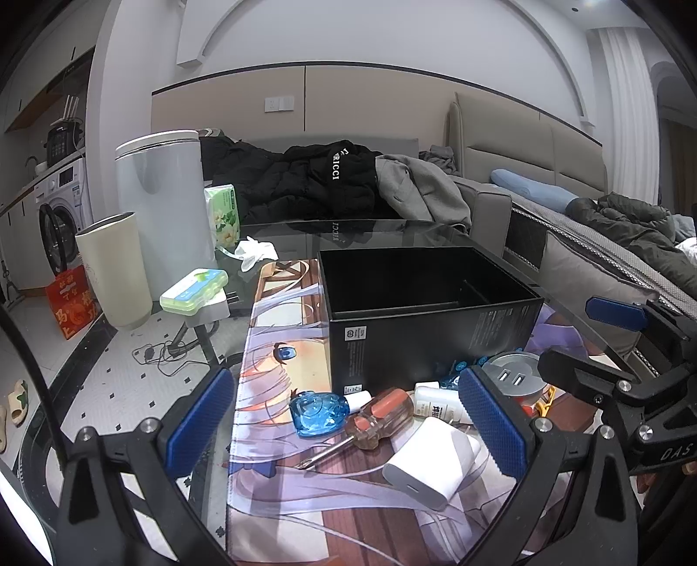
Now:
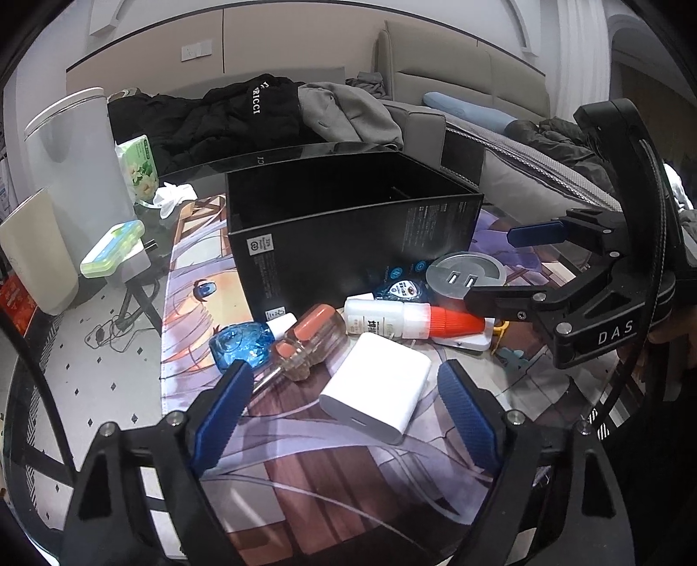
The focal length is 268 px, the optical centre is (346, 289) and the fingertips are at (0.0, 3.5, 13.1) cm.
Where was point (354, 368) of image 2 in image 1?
[418, 445]
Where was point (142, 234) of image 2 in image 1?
[225, 284]
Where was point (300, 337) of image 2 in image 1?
[377, 414]
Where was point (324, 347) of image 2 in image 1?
[393, 424]
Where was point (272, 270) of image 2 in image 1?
[360, 354]
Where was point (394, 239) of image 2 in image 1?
[463, 338]
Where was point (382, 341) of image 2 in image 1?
[443, 425]
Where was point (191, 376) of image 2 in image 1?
[265, 428]
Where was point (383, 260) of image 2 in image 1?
[451, 354]
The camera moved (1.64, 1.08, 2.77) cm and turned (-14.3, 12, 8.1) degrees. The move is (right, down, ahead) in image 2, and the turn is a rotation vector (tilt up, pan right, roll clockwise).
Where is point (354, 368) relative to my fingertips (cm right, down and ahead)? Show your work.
In image 1: (418, 445)
Lens distortion: too large to triangulate
Depth ≈ 12.1 cm
Right of the camera = (x − centre x) × depth / focal length = (354 − 346) × 12.1 / 268 = 0.4 cm
Down from the camera = (y − centre y) × depth / focal length = (368 − 289) × 12.1 / 268 = 3.6 cm
Offset = (right, down, depth) − fingertips = (0.4, 3.6, 12.1) − (0.0, 3.5, 13.1) = (0.4, 0.1, -1.0) cm
If I closed now, would that point be between the fingertips? yes
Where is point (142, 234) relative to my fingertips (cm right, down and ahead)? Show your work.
In image 1: (225, 284)
Lens distortion: too large to triangulate
Depth ≈ 22.8 cm
Right of the camera ≈ -22.6 cm
Down from the camera ≈ -6.1 cm
Offset = (right, down, depth) − fingertips = (-22.6, -6.1, 22.8) − (0.0, 3.5, 13.1) = (-22.6, -9.6, 9.7) cm
If I closed now, would that point be between the fingertips? no
